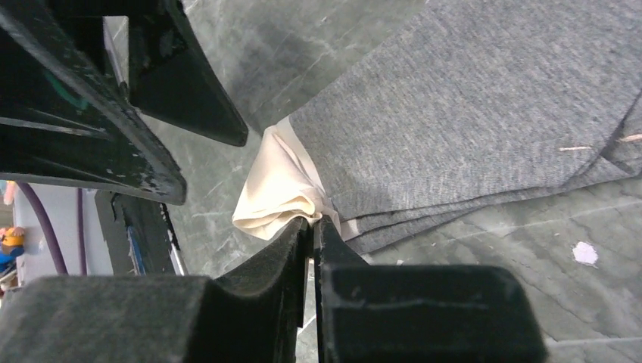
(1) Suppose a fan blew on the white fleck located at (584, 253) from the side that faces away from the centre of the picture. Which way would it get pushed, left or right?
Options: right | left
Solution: left
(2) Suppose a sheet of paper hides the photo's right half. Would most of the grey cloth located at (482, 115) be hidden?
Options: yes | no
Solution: yes
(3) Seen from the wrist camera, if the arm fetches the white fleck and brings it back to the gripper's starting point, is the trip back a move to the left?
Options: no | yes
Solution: yes
